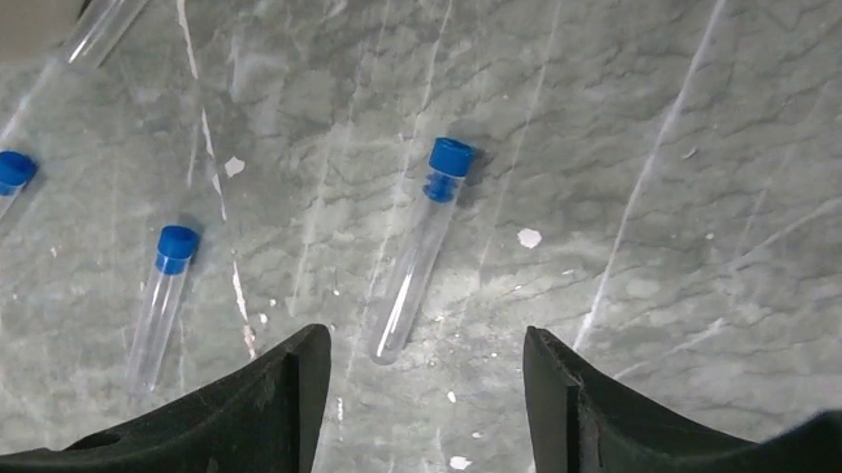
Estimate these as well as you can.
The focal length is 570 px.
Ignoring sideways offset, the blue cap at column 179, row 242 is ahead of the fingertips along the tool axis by 6 centimetres.
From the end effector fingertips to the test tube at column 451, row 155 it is 6 centimetres.
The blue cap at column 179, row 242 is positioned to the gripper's left.
